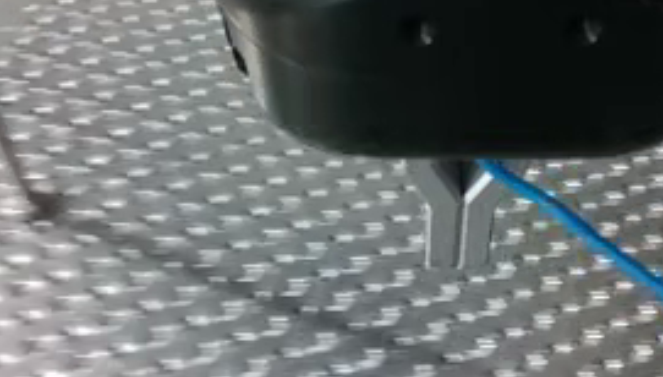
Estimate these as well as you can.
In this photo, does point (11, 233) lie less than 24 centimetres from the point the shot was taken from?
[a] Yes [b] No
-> b
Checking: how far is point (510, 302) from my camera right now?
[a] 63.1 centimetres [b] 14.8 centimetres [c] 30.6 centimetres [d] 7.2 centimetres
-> c
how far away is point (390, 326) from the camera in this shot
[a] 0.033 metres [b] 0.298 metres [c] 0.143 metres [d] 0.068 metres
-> b
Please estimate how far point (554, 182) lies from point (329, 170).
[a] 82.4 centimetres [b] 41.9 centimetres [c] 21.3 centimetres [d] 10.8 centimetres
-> d
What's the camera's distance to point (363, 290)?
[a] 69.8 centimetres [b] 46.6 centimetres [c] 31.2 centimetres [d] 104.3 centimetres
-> c
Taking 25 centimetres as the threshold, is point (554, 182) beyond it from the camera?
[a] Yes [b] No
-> a
